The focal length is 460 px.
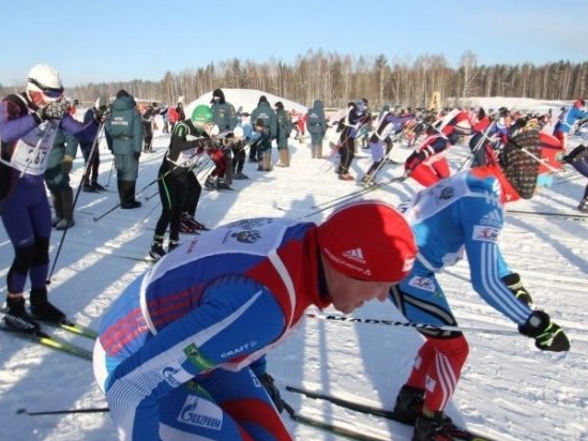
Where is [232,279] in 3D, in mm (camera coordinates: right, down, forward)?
(-206, 193, 1526)

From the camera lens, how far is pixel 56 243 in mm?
6730

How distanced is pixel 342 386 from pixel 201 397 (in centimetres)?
185

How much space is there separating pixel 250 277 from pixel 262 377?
126cm

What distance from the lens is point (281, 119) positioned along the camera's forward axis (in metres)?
15.5

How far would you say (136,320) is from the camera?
180 cm

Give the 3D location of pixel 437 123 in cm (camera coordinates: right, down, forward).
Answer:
(331, -228, 1101)

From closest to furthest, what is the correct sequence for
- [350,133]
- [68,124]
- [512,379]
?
1. [512,379]
2. [68,124]
3. [350,133]

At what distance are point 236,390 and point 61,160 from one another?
6.45 meters

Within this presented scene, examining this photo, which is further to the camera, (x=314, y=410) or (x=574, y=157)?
(x=574, y=157)

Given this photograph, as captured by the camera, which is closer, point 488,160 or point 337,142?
point 488,160

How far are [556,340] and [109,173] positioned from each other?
11.5m

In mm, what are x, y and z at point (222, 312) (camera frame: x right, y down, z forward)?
(-230, 285, 1459)

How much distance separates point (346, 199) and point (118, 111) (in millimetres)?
5098

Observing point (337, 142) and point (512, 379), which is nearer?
point (512, 379)

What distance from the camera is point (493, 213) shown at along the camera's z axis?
9.38 feet

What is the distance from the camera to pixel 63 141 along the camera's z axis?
7.52m

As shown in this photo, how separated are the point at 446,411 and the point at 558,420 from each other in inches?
29.7

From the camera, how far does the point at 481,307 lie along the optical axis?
17.2 ft

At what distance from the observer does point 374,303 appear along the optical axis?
5.32 m

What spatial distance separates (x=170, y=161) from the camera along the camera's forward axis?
6375 millimetres

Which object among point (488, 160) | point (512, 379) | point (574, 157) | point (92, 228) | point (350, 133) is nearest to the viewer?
point (488, 160)

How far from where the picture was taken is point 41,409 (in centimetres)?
307
